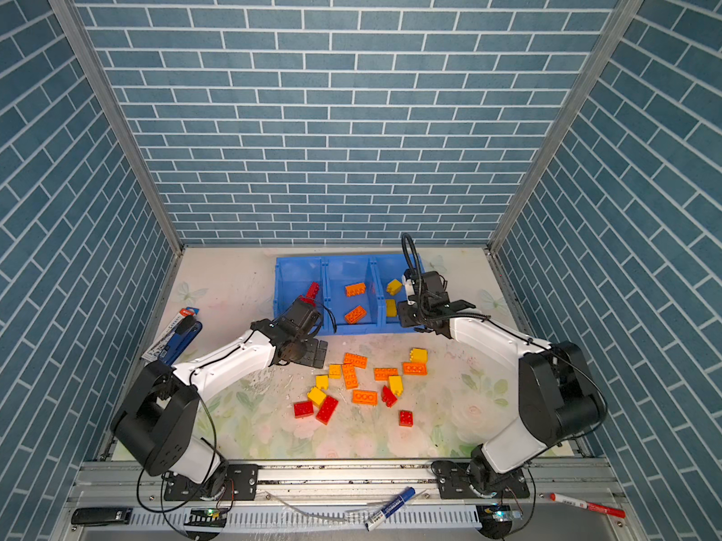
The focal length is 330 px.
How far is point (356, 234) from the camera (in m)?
1.247
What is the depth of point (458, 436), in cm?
82.8
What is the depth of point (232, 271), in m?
1.177
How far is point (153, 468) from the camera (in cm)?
43.6
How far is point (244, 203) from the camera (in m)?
1.134
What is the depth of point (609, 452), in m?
0.784
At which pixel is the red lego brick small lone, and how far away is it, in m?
(405, 418), 0.836 m
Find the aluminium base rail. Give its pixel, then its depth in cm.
(295, 501), 73.9 cm
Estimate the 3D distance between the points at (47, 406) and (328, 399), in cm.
61.0
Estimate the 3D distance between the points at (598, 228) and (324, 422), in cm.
82.5
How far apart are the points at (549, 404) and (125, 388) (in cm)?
101.3
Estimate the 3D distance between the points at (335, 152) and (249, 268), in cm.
49.8
